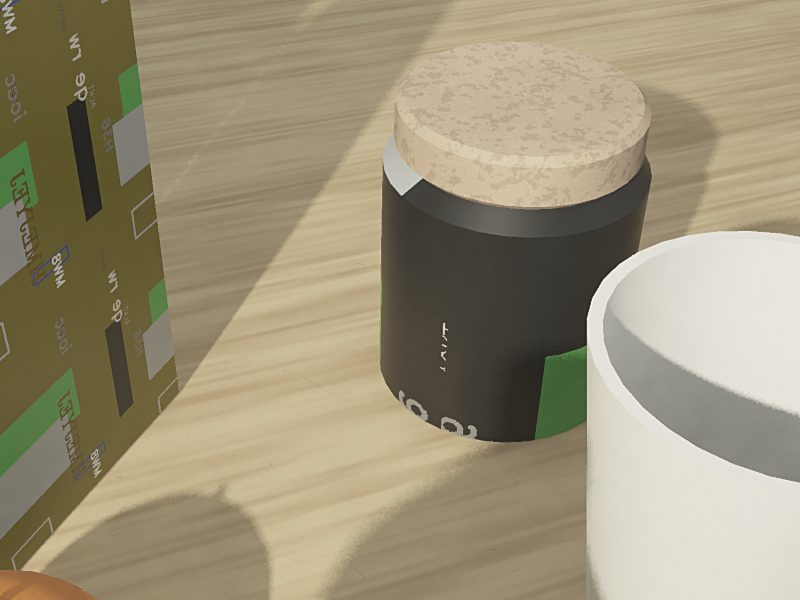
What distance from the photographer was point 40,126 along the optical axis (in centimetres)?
25.3

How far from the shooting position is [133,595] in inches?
11.36

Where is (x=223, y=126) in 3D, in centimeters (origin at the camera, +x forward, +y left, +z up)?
(47.5, 7.3, 7.1)

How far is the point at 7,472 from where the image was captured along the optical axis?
277 mm

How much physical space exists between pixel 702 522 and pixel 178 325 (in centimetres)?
21.2

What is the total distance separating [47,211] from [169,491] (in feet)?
0.300

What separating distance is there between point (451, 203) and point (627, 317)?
0.063 meters

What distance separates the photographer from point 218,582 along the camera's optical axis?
29.2 centimetres

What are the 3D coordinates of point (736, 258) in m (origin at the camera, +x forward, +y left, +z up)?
(0.251, -0.073, 0.009)

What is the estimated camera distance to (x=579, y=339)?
308mm

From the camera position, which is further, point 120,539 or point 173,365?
point 173,365

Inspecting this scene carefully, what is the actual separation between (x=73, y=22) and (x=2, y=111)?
2.8 cm

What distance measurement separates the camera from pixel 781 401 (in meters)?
0.266

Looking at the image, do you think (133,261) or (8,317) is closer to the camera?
(8,317)

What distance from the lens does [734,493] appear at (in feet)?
0.641

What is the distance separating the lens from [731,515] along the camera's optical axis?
0.654ft

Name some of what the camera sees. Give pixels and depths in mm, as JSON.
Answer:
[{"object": "jar", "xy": [505, 232], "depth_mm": 283}]

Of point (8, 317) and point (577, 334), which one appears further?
point (577, 334)
